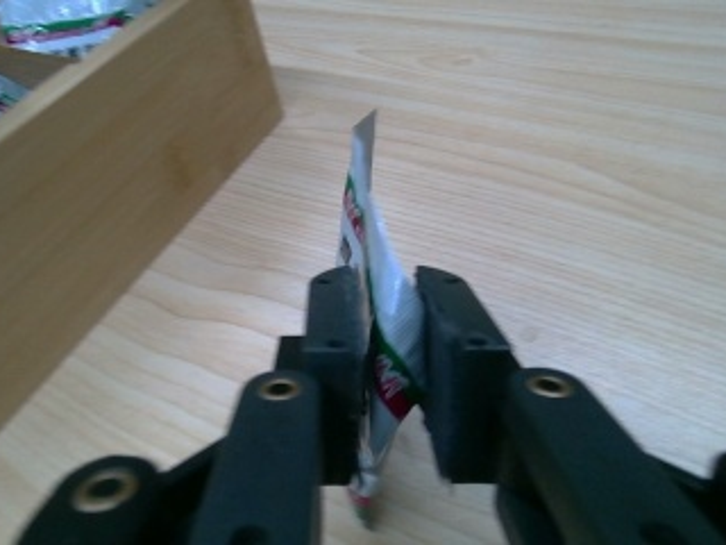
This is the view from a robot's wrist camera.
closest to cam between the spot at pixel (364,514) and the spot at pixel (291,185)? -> spot at pixel (364,514)
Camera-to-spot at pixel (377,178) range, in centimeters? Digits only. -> 21.4
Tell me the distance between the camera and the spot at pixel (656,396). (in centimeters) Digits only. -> 14.3
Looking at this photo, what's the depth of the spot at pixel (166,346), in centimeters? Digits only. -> 17.4
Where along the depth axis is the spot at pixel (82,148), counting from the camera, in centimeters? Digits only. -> 15.8
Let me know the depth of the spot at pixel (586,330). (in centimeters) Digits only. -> 15.8
